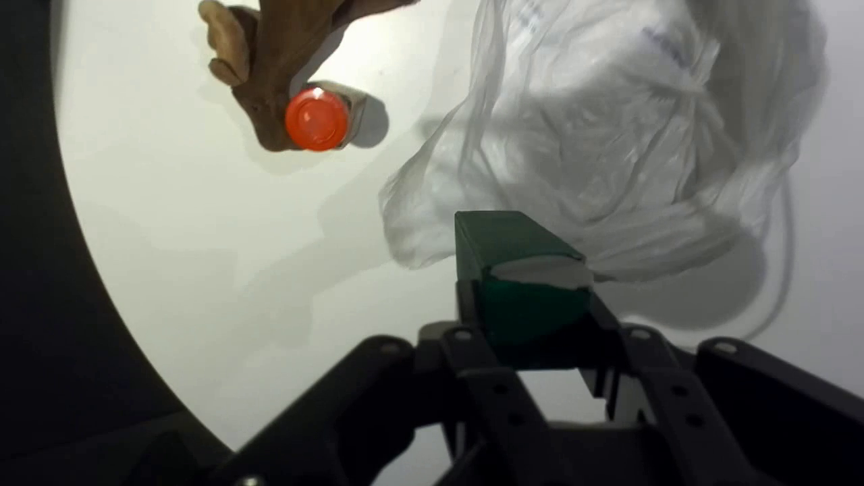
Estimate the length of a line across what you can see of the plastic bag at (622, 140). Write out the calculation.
True size ≈ 30.0 cm
Opposite edges: (428, 140), (798, 140)
Size in pixels = 798 - 428 = 370 px
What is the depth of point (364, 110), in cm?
45.5
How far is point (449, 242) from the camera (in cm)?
38.3
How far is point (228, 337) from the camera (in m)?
0.542
